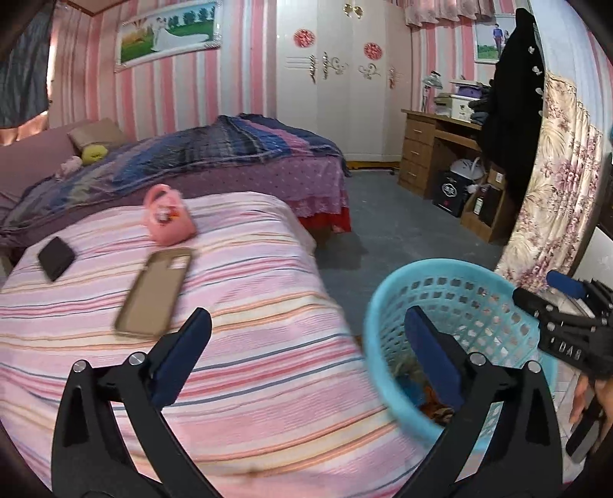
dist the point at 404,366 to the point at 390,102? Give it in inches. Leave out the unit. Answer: 105.0
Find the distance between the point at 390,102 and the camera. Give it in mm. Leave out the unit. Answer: 2167
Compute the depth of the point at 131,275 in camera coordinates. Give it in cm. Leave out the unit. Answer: 26.4
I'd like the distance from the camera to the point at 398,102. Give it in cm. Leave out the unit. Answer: 219.3
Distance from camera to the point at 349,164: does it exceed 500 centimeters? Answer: no
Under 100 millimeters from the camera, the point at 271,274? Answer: no
